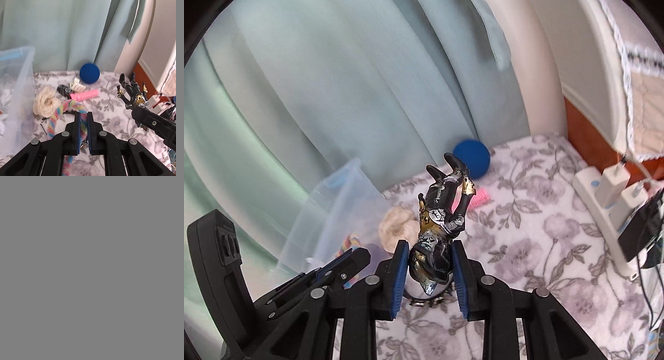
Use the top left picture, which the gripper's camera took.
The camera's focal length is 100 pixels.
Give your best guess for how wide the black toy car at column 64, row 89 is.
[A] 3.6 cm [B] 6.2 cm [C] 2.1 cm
A
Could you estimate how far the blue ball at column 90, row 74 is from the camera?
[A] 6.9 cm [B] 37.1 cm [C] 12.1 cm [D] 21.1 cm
B
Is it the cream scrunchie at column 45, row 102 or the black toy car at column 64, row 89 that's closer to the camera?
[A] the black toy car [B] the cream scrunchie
B
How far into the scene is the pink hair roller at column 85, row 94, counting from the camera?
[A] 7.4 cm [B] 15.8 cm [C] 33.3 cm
C
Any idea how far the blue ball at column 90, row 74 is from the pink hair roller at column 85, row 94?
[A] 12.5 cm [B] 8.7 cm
B
